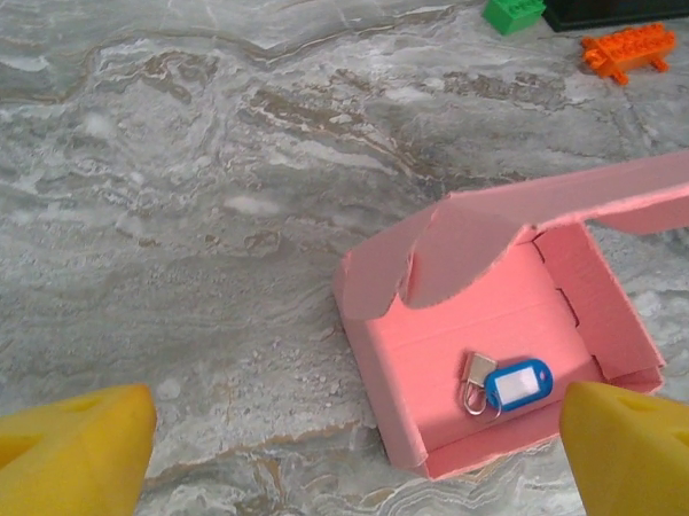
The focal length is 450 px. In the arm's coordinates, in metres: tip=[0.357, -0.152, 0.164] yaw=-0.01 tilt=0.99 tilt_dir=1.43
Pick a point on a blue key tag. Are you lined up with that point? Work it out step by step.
Blue key tag: at (516, 384)
Spot straight below the gripper: (296, 462)
Gap right in the image ≈ 0.120 m
Gap up in the image ≈ 0.041 m
Image right, in the arm's axes = (cos(yaw), sin(yaw)) = (cos(-0.01), sin(-0.01)) = (1.000, -0.010)
Image up, in the arm's axes = (-sin(yaw), cos(yaw)) = (0.010, 1.000)
Move = gap right * image right + gap up * image up = 0.120 * (1.000, -0.010) + 0.041 * (0.010, 1.000) = (0.120, 0.040) m
Goal = tip + move = (0.357, -0.152) + (0.120, 0.040) = (0.477, -0.112) m
Distance to move = sqrt(0.120^2 + 0.040^2) = 0.126 m
Lined up (within 0.02 m)? 0.126 >= 0.02, so no
